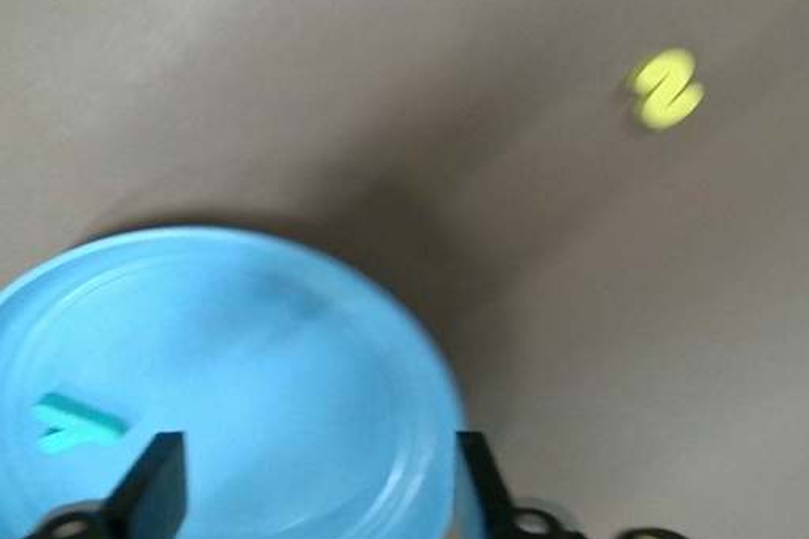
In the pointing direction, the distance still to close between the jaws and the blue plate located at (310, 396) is 8 centimeters.
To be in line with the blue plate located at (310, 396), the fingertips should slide 1 centimeter left.
